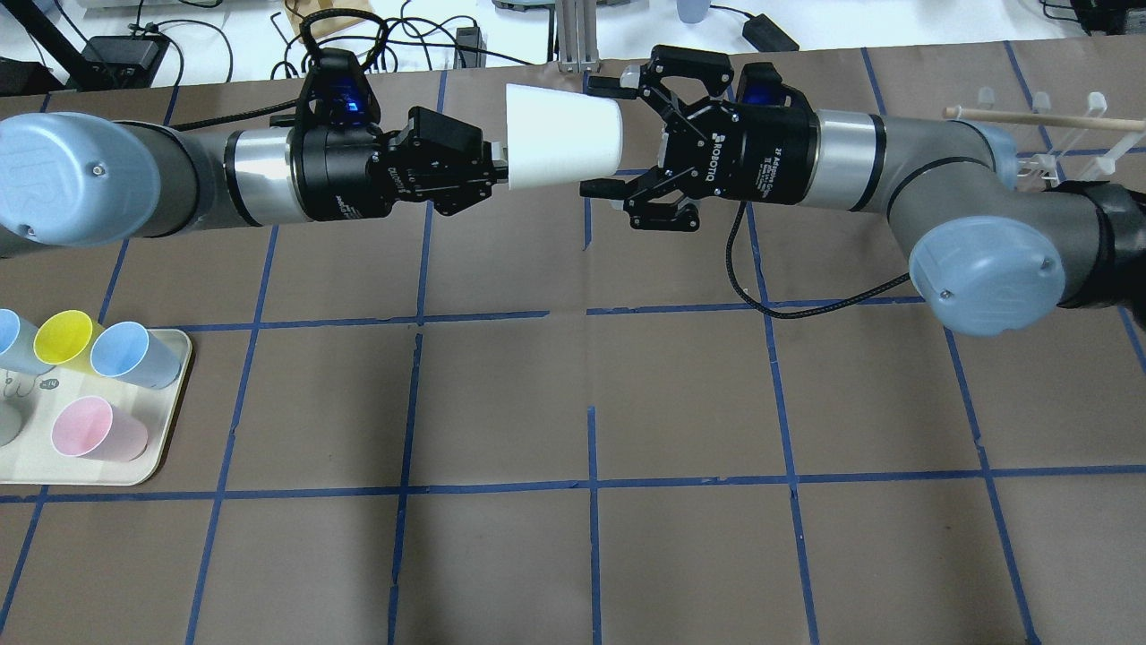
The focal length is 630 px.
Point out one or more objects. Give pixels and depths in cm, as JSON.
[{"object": "grey plastic cup", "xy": [12, 411], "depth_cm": 85.2}, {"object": "cream white plastic cup", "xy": [12, 410], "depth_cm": 85.2}, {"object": "pink plastic cup", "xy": [90, 425], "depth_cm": 81.1}, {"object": "cream plastic tray", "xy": [34, 457], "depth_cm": 83.5}, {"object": "yellow plastic cup", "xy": [64, 339], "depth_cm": 85.5}, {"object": "black power adapter", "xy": [758, 30], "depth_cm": 116.8}]
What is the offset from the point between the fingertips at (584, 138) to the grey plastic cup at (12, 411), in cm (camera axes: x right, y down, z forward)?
-77.3, 26.9, 35.1
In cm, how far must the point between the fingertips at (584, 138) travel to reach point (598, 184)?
4.3
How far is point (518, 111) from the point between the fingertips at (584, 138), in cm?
7.4
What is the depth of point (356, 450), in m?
0.826
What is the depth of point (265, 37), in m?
1.255
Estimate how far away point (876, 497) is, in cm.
76.4
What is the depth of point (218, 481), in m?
0.813
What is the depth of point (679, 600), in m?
0.723
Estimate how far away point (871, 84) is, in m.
1.027
